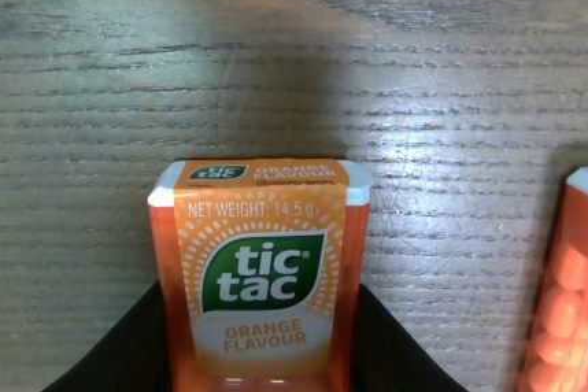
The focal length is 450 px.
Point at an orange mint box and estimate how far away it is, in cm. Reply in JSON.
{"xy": [259, 219], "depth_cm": 7.3}
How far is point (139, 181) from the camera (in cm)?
8.8
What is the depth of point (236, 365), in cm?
7.9
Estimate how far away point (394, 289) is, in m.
0.097
